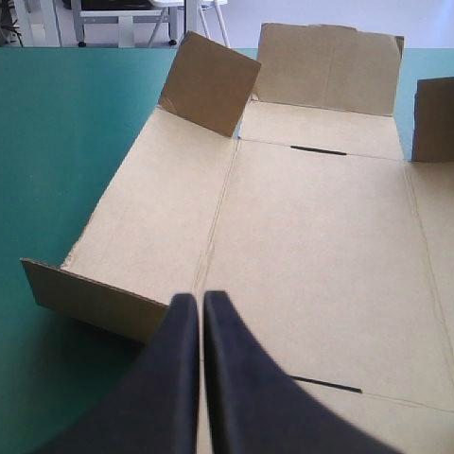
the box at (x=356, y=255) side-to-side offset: Right 129 mm
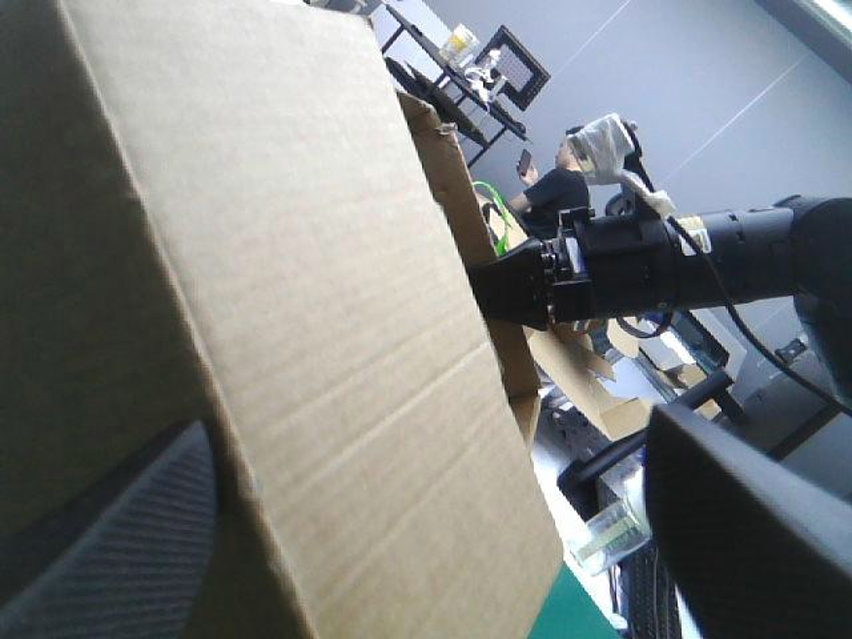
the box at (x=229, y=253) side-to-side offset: Left 39 mm
